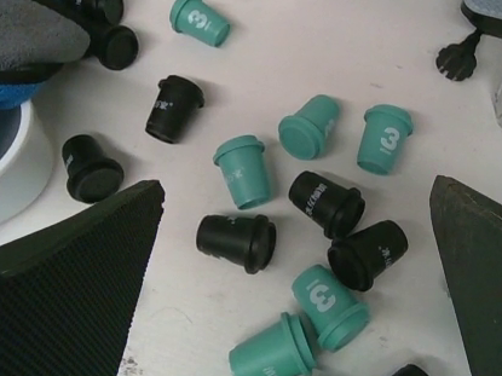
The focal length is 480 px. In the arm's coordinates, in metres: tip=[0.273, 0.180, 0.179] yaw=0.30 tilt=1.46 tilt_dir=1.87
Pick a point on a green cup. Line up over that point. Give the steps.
Green cup: pixel (277, 356)
Going straight down, the gripper lands at: (291, 316)
Error right in the image ≈ -0.007 m
Error up in the image ≈ -0.027 m
Image right, in the arm's axes = (cos(yaw), sin(yaw)) = (cos(0.30), sin(0.30)) = (0.955, 0.296)
Image up, in the arm's axes = (-sin(yaw), cos(yaw)) = (-0.296, 0.955)
Move = error right × image right + error up × image up = -0.007 × (0.955, 0.296) + (-0.027) × (-0.296, 0.955) = (0.001, -0.028) m
Target = tip + move = (0.273, 0.180) + (0.001, -0.028) = (0.274, 0.152) m
Length of the move = √(0.001² + (-0.028)²) = 0.028 m
Lined up before the move (within 0.02 m)? 0.028 ≥ 0.02, so no
